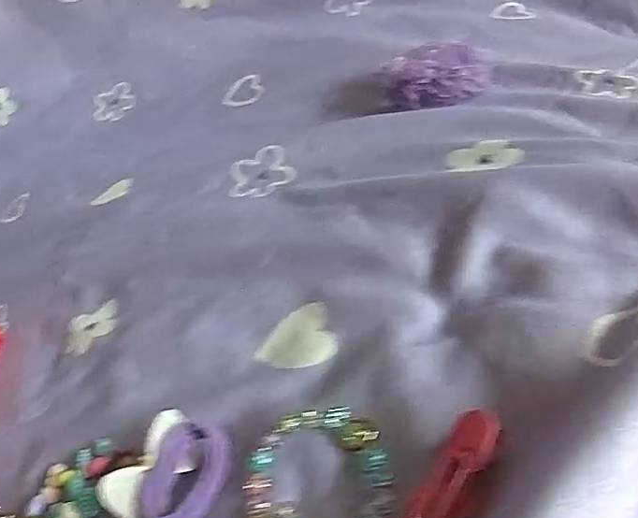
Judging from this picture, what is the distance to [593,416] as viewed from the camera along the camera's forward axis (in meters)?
0.148

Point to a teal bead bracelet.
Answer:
(319, 498)

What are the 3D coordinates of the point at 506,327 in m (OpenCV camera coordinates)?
(0.070, 0.023, 0.206)

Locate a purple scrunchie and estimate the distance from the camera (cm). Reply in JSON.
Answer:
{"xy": [437, 78], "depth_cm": 35.5}

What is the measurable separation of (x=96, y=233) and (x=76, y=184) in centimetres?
10.5

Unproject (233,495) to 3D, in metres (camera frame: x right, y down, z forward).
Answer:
(-0.031, 0.084, 0.191)

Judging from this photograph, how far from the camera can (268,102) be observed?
45.7 centimetres

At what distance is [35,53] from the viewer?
53.8cm

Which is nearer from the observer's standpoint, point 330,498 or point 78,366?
point 330,498

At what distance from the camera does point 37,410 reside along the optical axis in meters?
0.285

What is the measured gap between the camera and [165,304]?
12.03 inches

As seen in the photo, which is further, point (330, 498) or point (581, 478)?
point (330, 498)

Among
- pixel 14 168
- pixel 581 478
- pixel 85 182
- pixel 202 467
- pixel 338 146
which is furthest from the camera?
pixel 14 168

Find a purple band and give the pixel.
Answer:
(181, 478)

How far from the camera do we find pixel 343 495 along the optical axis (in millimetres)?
175

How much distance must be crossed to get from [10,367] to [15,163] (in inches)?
11.78

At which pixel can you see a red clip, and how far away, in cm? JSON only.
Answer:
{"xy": [447, 488], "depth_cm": 15.5}

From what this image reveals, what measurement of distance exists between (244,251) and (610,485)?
0.224 metres

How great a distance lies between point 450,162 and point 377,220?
0.194 ft

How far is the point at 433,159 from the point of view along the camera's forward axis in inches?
12.39

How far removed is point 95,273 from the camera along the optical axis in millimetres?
365
